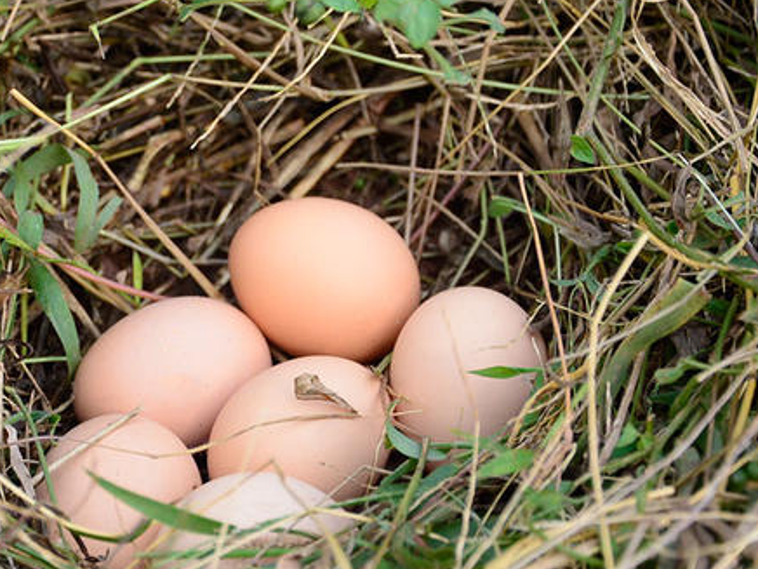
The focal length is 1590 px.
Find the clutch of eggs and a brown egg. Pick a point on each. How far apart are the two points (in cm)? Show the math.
Clutch of eggs: pixel (282, 404), depth ≈ 44.9 cm
Brown egg: pixel (171, 364), depth ≈ 47.0 cm
Difference across the image ≈ 3.5 cm
Depth difference = 47.0 - 44.9 = 2.1 cm
Straight-line distance = √(difference across the image² + depth difference²) = √(3.5² + 2.1²) = 4.1 cm
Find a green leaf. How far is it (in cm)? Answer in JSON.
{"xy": [160, 510], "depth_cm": 38.3}
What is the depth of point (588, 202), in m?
0.49
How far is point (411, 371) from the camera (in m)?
0.46
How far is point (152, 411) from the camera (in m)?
0.47
